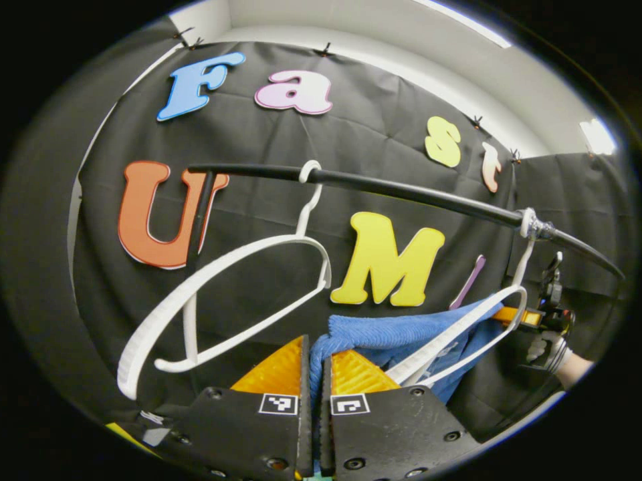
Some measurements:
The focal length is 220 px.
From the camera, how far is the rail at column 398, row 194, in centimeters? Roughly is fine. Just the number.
18
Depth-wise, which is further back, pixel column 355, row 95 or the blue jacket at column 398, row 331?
pixel column 355, row 95
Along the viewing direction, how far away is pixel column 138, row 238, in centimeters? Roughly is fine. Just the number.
40
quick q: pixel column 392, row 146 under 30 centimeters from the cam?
No.
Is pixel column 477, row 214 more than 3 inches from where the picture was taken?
Yes.
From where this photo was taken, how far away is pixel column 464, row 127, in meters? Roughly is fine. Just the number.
0.62
